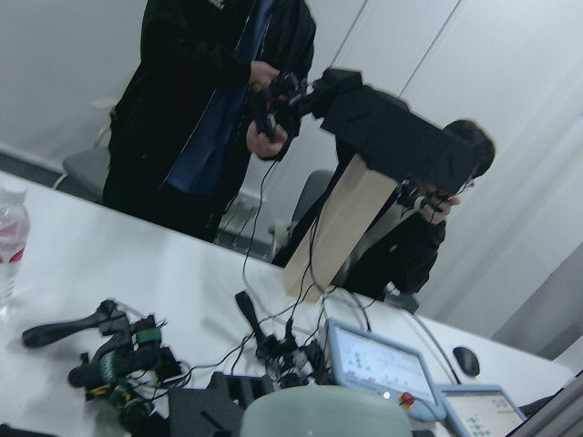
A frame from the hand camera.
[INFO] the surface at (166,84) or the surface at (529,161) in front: the surface at (166,84)
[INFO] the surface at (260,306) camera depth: 1043mm
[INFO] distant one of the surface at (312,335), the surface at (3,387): the surface at (312,335)
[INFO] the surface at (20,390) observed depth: 616mm
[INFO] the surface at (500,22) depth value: 2231mm
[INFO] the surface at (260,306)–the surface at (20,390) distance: 534mm
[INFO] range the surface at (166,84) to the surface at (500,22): 1943mm
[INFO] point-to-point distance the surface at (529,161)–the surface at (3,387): 2707mm
